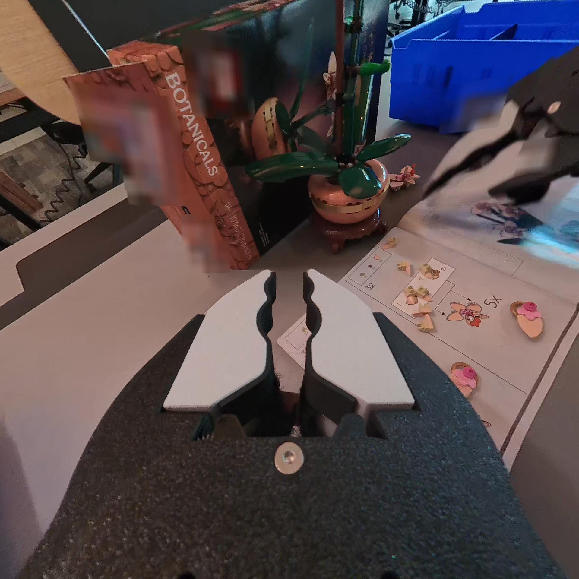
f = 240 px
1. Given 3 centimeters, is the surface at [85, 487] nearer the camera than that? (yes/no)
no
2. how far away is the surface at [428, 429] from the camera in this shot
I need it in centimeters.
5.7 centimeters.
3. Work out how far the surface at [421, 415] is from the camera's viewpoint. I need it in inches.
The depth is 2.4 inches.
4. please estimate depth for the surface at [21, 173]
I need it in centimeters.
236.5 centimeters.
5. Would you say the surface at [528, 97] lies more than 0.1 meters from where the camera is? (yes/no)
yes
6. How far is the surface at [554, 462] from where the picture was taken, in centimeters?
The depth is 15.3 centimeters.
